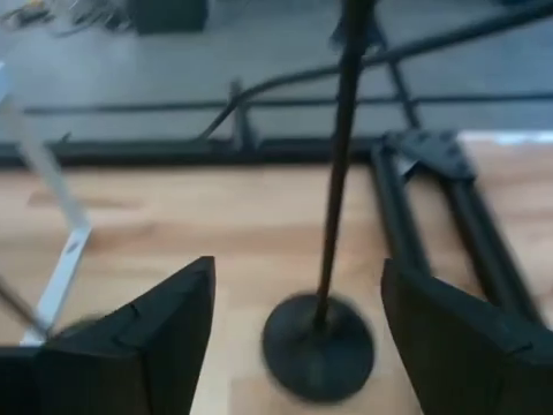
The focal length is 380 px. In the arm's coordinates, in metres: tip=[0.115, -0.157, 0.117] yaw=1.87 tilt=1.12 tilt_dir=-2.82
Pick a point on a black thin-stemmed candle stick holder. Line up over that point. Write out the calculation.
Black thin-stemmed candle stick holder: pixel (318, 339)
Where the gripper would land: (297, 413)
Error right in the picture ≈ 0.014 m
Error up in the picture ≈ 0.040 m
Picture right, in the arm's axes = (cos(yaw), sin(yaw)) = (cos(1.87), sin(1.87)) = (-0.295, 0.956)
Picture up, in the arm's axes = (-sin(yaw), cos(yaw)) = (-0.956, -0.295)
Move = error right · picture right + error up · picture up = 0.014 · (-0.295, 0.956) + 0.040 · (-0.956, -0.295) = (-0.042, 0.002) m
Goal = tip + move = (0.115, -0.157) + (-0.042, 0.002) = (0.073, -0.155) m
Distance to move = √((-0.042)² + 0.002²) = 0.042 m
Lined up before the move (within 0.02 m)? 0.042 ≥ 0.02, so no
